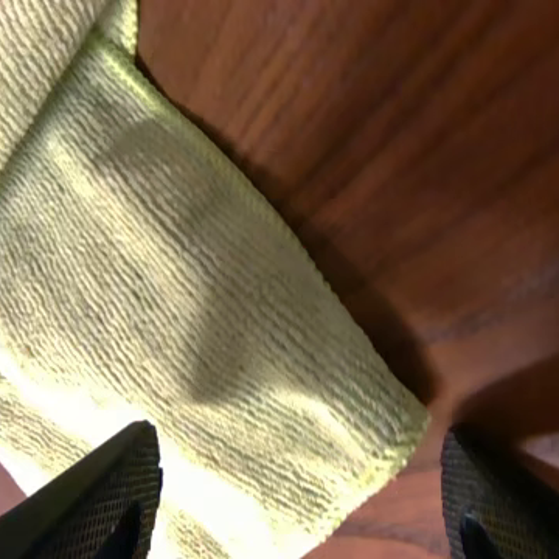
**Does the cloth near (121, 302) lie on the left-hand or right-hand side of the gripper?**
Left, that's it.

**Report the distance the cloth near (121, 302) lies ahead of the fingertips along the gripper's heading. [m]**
0.037 m more.

